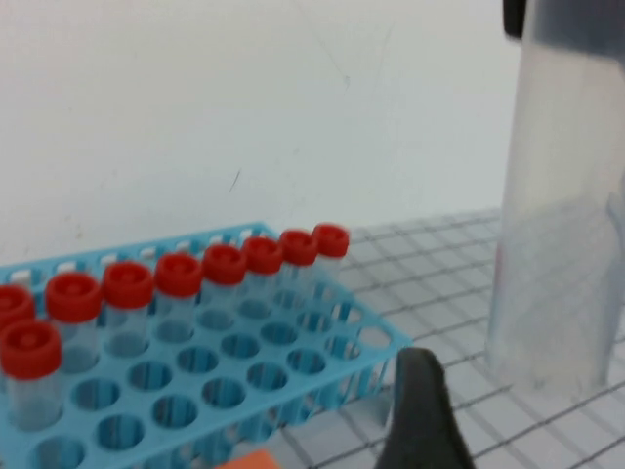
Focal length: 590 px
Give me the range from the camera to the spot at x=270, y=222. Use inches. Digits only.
26.2
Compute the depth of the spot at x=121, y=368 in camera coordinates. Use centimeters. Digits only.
36.7
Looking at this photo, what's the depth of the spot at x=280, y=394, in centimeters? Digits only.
37.1
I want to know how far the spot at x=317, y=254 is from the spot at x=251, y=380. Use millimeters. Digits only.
115
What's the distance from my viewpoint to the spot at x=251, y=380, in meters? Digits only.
0.390
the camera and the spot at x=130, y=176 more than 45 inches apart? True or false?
false
